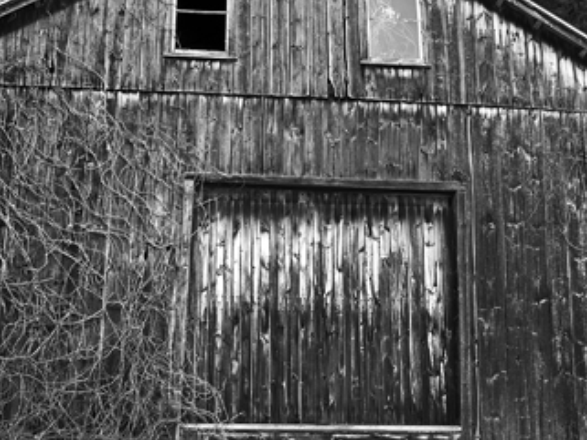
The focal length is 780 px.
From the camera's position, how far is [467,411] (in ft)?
27.1

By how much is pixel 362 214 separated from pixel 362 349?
154cm

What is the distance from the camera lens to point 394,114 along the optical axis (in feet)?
29.6

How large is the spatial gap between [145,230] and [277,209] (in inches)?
58.2

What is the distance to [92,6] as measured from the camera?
9.13 m

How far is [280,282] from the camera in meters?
8.65

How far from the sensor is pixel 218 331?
8431mm

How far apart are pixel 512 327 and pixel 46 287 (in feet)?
16.5

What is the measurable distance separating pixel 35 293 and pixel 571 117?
640cm

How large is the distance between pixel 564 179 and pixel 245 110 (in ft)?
12.4

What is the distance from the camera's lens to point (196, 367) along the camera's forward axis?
8.24m

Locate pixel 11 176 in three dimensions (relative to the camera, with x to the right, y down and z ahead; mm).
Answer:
(-3078, -478, 8626)

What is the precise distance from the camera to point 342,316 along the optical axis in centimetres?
859

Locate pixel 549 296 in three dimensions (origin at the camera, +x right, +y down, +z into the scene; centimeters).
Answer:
(287, 86, 865)

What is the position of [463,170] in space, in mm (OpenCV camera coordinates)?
(1963, -568, 8951)

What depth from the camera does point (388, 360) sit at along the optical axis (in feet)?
27.9

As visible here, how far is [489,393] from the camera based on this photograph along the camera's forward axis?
8303 mm

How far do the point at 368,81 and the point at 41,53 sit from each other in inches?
148
